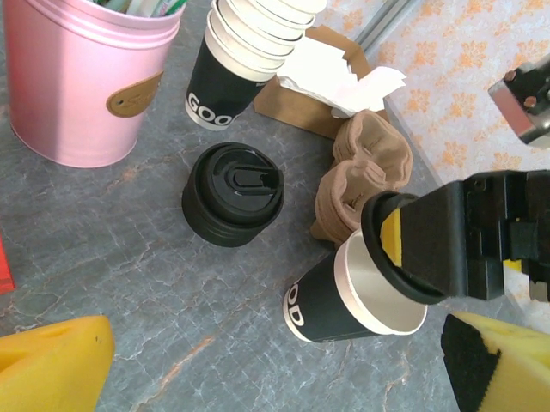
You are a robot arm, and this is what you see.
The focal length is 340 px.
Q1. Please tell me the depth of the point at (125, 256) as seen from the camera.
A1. 28.0 cm

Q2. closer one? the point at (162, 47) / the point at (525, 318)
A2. the point at (162, 47)

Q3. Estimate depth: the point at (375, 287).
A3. 25.8 cm

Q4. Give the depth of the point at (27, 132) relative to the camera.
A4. 27.1 cm

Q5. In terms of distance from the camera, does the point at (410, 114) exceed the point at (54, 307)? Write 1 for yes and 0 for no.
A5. 1

